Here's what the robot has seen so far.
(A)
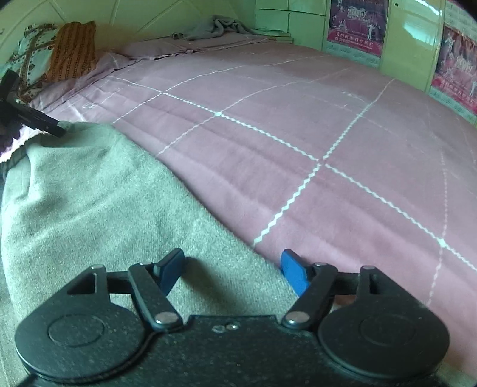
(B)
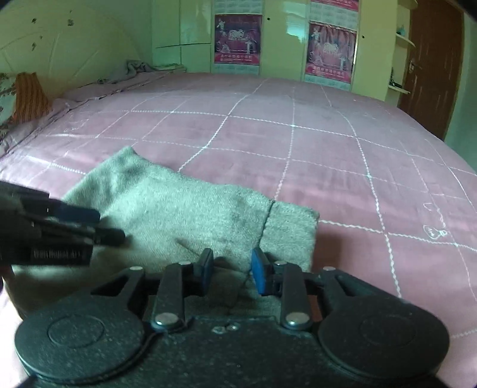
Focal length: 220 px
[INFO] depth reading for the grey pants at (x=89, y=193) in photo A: 20 cm
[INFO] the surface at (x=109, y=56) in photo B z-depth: 109 cm
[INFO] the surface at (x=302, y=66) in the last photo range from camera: 148 cm
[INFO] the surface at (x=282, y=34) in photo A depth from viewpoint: 120 cm
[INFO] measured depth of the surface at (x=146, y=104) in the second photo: 64 cm
